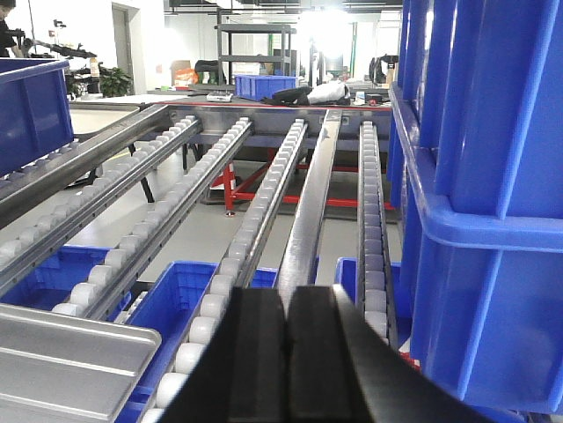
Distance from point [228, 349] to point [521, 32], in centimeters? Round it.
Just about 22 cm.
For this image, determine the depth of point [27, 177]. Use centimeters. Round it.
Estimated at 76 cm.
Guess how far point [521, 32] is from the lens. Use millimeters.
Around 226 mm.
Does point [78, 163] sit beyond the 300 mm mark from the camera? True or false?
True
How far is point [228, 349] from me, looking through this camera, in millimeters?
It's 88 mm away.
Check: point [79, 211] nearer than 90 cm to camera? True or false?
True
